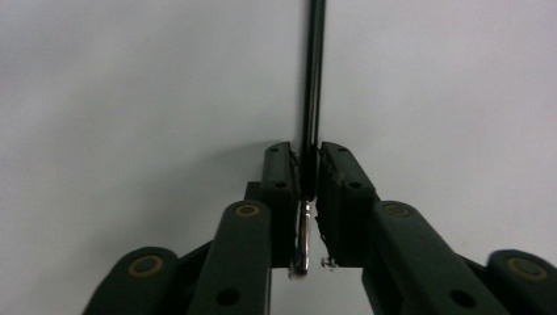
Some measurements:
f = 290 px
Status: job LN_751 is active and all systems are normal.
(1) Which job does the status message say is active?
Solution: LN_751
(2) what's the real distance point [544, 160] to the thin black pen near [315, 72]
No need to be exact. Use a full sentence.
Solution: In the real scene, point [544, 160] and the thin black pen near [315, 72] are separated by 0.10 meters, point to point.
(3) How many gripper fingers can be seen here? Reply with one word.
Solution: Two
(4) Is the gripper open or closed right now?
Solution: Closed around something
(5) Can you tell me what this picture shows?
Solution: A black robot gripper is holding a thin black rod with a shiny metallic end above a plain pale surface.
